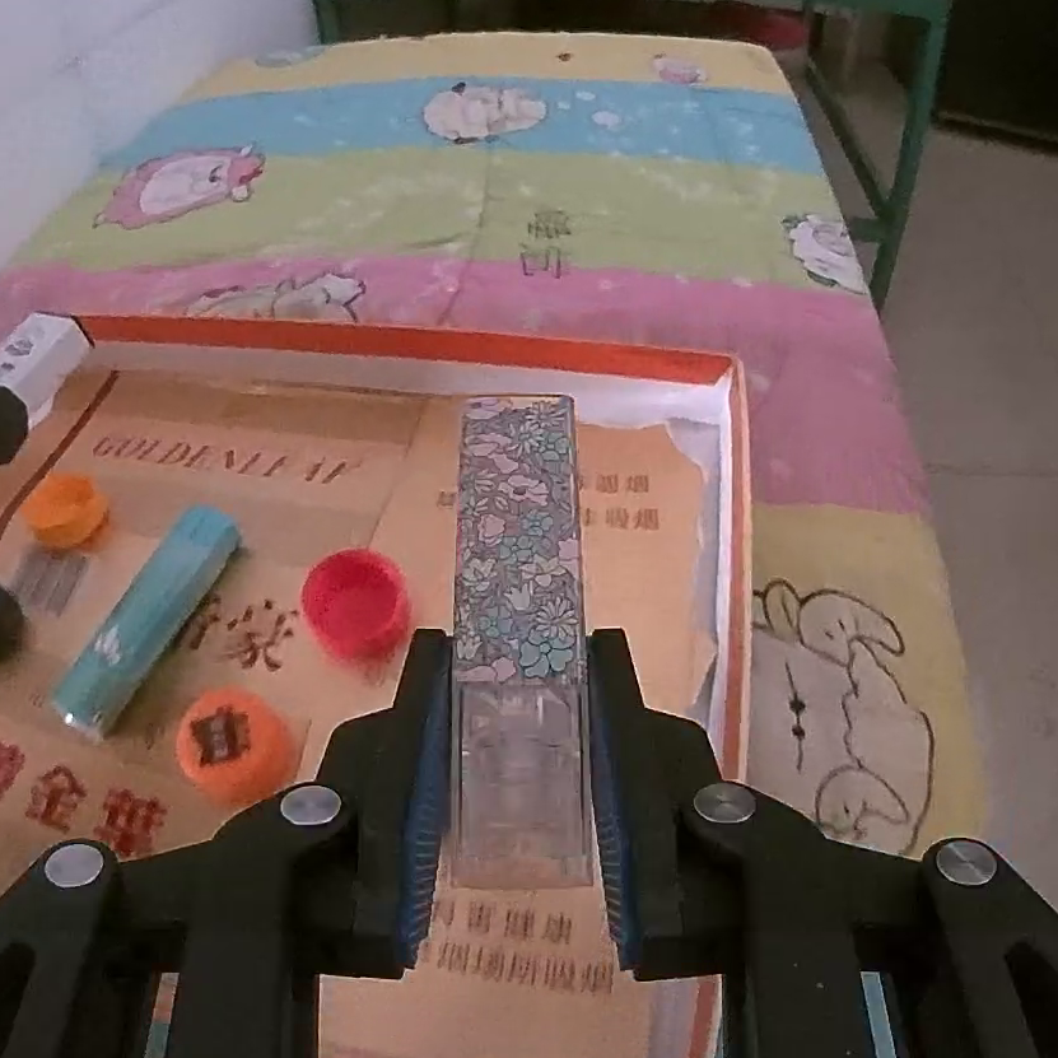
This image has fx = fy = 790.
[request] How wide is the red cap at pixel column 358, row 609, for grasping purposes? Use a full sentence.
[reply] The real-world width of the red cap at pixel column 358, row 609 is close to 30 mm.
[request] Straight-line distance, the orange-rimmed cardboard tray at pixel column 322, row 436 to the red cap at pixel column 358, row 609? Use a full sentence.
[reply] The 3D distance between the orange-rimmed cardboard tray at pixel column 322, row 436 and the red cap at pixel column 358, row 609 comes to 85 mm.
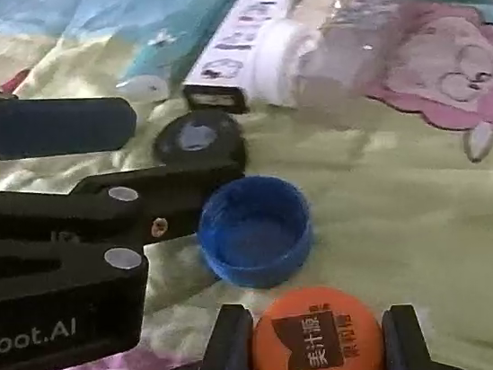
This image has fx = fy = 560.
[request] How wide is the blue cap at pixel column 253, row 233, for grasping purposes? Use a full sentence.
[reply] The real-world width of the blue cap at pixel column 253, row 233 is close to 30 mm.
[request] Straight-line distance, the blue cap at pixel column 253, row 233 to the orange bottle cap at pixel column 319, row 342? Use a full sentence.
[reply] The 3D distance between the blue cap at pixel column 253, row 233 and the orange bottle cap at pixel column 319, row 342 comes to 45 mm.
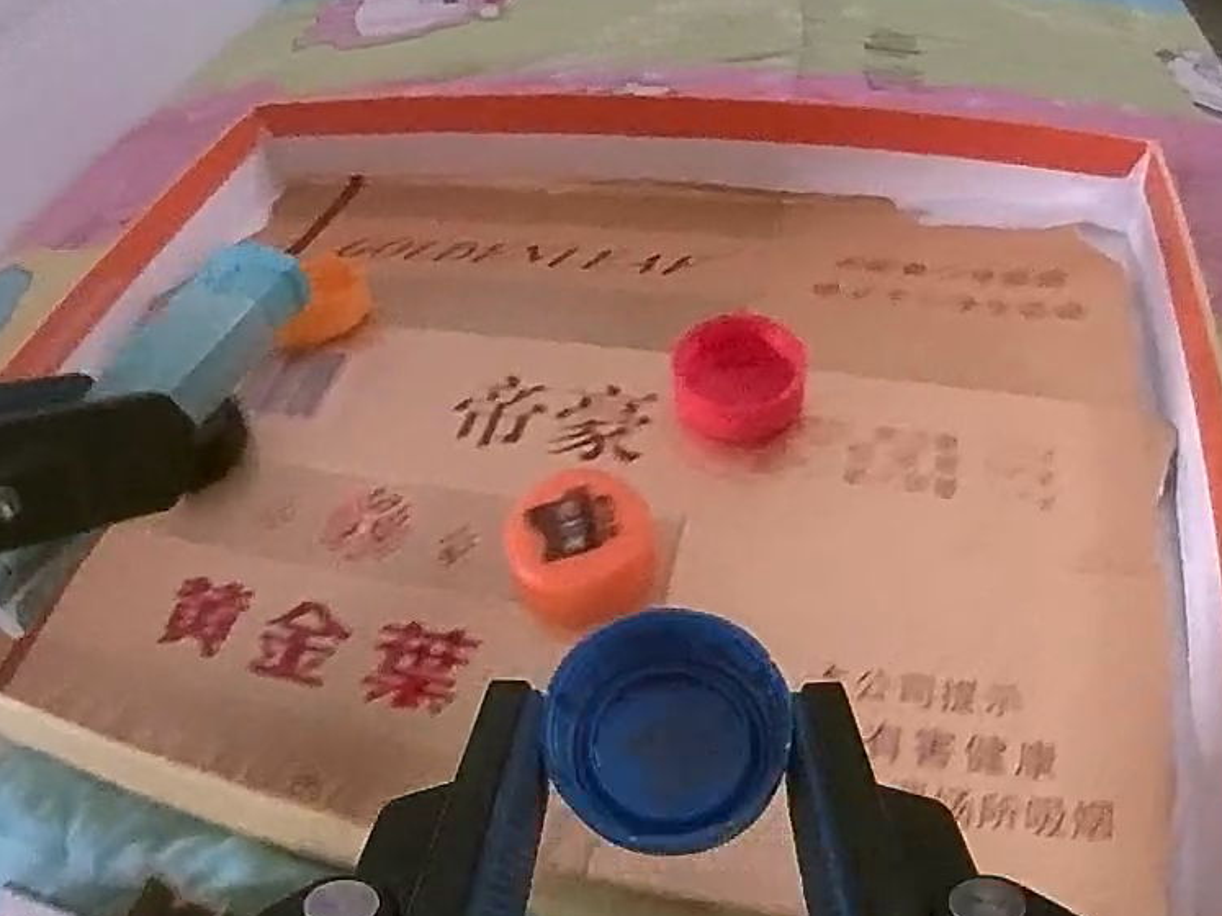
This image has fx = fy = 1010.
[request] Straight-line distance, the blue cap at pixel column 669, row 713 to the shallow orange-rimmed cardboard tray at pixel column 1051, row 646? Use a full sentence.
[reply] The 3D distance between the blue cap at pixel column 669, row 713 and the shallow orange-rimmed cardboard tray at pixel column 1051, row 646 comes to 98 mm.
